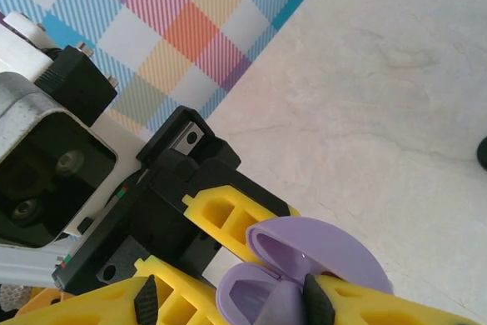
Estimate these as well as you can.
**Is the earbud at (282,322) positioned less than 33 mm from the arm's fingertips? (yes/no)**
Yes

